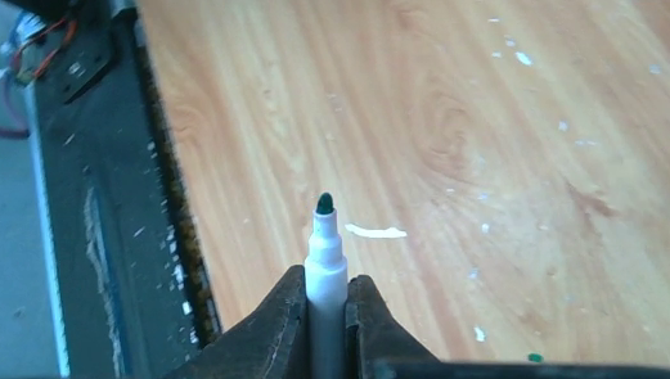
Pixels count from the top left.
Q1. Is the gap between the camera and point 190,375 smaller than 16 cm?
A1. Yes.

